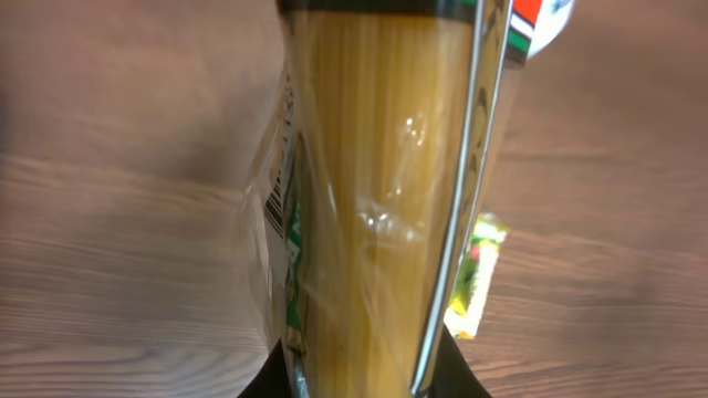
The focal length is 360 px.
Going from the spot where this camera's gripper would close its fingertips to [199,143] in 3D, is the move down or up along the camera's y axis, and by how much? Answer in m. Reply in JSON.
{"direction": "up", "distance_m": 0.092}

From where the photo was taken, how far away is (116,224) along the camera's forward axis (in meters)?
0.342

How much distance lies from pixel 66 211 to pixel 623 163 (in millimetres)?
696

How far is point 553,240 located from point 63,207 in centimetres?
56.3

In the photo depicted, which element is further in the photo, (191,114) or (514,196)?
(514,196)

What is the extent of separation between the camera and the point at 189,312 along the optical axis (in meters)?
0.356

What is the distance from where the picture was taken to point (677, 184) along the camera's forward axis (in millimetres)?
555

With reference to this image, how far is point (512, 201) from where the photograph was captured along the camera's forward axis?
0.468 metres

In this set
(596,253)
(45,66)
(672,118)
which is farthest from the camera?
(672,118)

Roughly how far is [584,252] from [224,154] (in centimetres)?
48.8

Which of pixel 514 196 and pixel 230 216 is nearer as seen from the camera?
pixel 230 216

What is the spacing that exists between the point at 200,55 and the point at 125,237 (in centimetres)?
19.8

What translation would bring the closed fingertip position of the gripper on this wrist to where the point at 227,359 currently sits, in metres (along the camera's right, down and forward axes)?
(-0.129, 0.129, 0.268)

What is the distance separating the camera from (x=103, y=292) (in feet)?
1.103

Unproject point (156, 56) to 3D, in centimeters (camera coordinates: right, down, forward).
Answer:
(-20.1, -14.5, 36.0)

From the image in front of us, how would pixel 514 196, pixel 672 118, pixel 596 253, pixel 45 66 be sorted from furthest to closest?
pixel 672 118 > pixel 596 253 > pixel 514 196 > pixel 45 66

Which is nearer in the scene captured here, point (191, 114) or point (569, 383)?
point (191, 114)

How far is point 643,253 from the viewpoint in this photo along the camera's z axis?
52.7 cm

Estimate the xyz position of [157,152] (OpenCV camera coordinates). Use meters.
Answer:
(-0.197, -0.048, 0.356)

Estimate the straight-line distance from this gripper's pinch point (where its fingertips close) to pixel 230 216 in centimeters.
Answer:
30.5

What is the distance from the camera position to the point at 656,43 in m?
0.558

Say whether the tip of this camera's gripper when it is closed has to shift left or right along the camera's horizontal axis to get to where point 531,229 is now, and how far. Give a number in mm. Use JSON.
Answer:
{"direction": "right", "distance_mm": 234}

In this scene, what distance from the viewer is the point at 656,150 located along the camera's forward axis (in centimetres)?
54.6

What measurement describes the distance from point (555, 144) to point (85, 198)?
0.559 m

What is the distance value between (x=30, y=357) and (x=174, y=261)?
141mm

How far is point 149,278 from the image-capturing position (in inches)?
13.69

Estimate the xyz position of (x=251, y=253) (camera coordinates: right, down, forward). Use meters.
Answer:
(-0.108, 0.056, 0.376)
